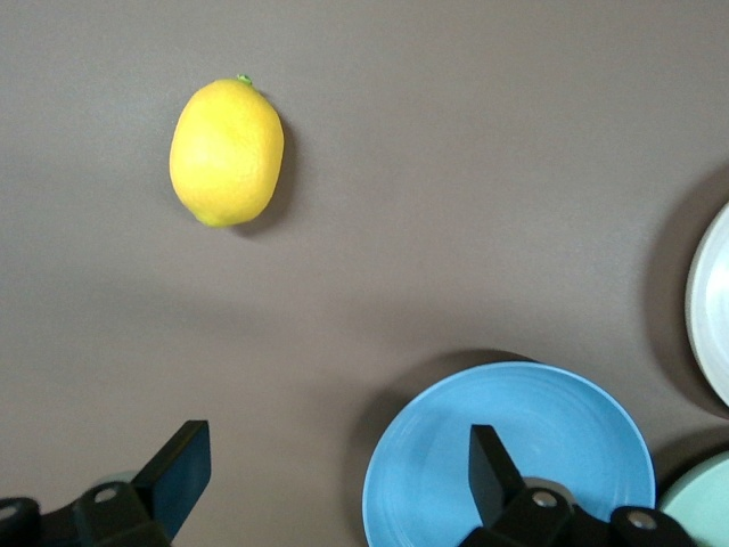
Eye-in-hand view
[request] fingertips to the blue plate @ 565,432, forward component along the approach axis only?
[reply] 14 cm
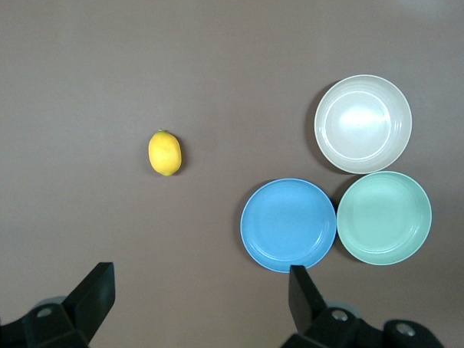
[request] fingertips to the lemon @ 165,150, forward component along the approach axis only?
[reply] 41 cm
